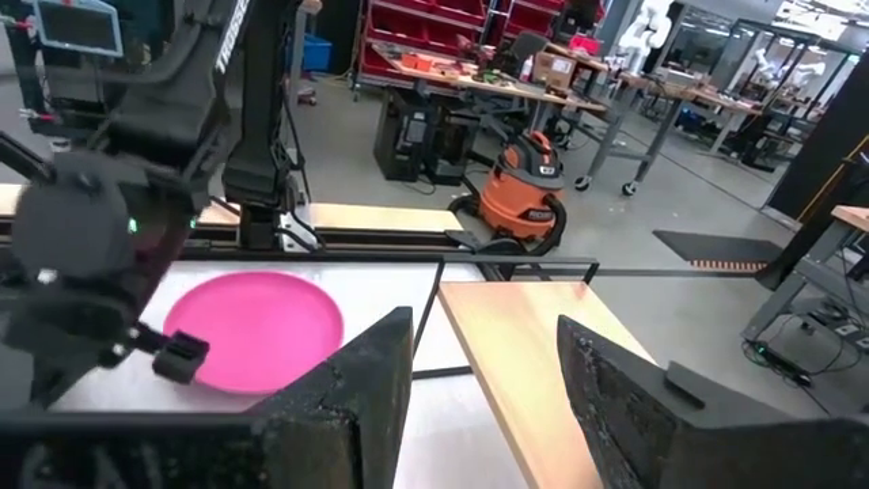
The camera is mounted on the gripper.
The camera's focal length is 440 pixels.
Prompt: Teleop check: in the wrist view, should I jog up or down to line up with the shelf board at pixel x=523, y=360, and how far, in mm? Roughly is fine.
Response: down 177 mm

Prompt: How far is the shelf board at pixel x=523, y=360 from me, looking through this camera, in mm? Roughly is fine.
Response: ~391 mm

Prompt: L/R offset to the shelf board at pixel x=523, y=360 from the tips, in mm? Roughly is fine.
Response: right 67 mm

